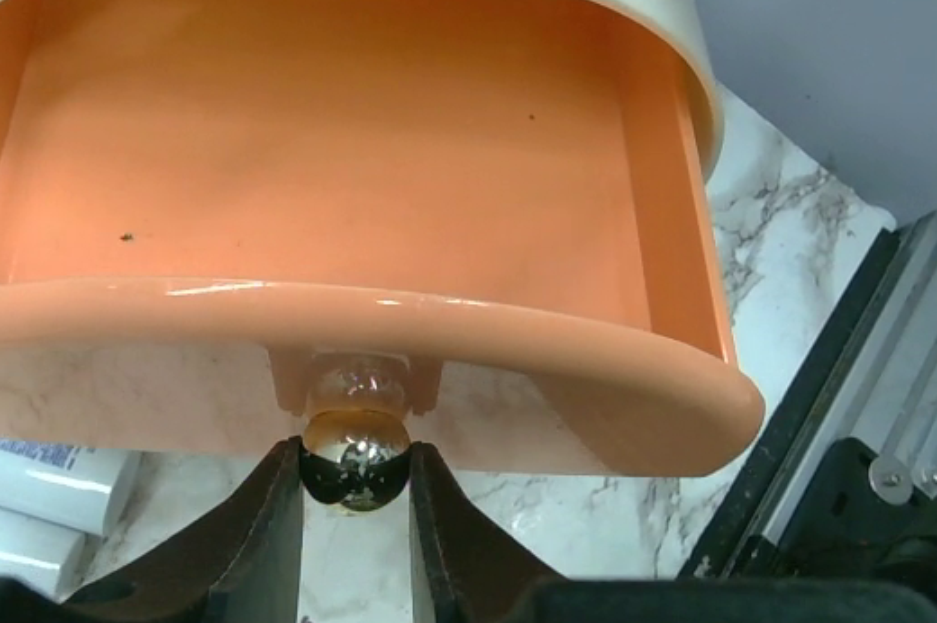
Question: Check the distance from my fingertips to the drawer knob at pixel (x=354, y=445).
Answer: About 0.6 in straight-line.

